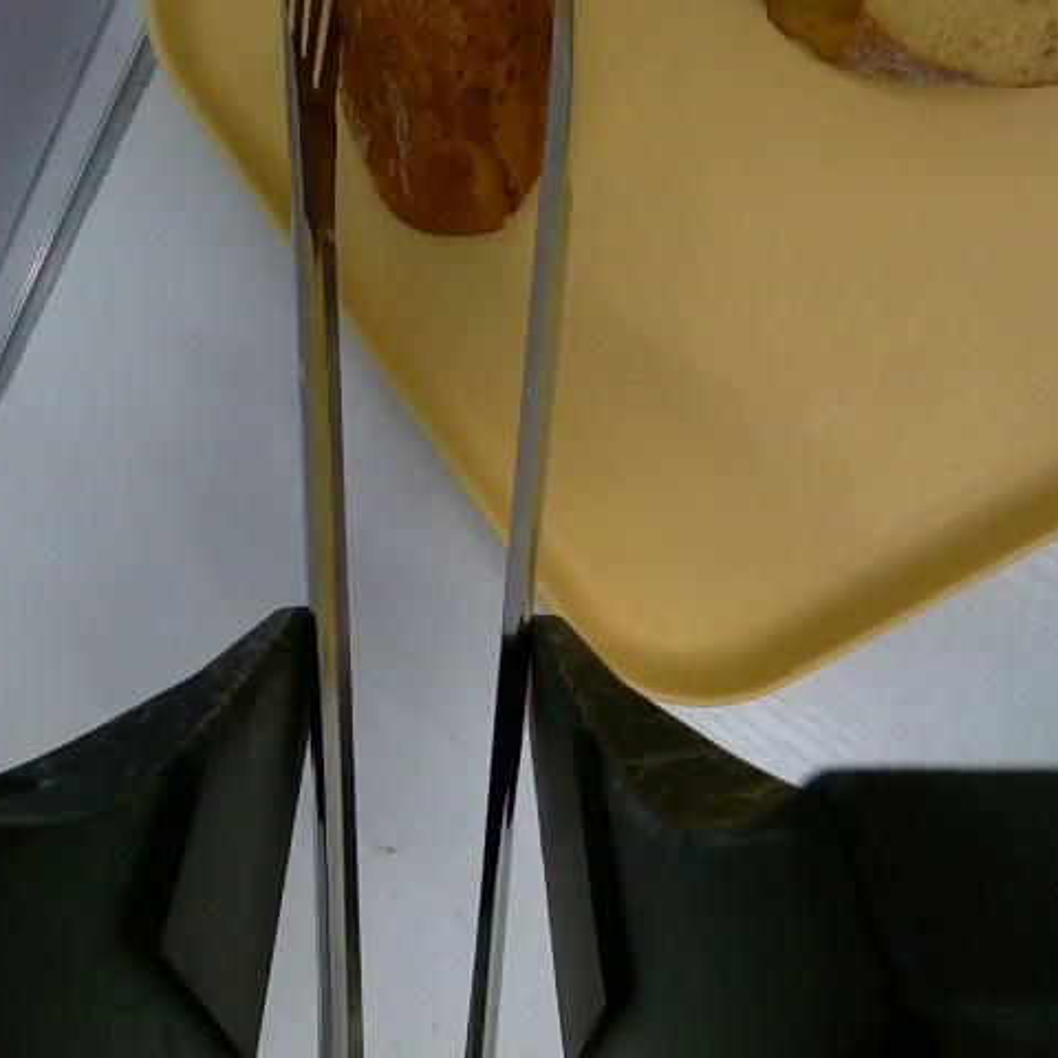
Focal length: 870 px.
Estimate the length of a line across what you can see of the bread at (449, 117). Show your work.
Real span ≈ 4.2 cm
Opposite edges: (347, 117), (545, 117)
Span in pixels = 545 - 347 = 198 px
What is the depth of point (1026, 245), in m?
0.178
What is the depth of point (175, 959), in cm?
8.0
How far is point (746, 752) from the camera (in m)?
0.221
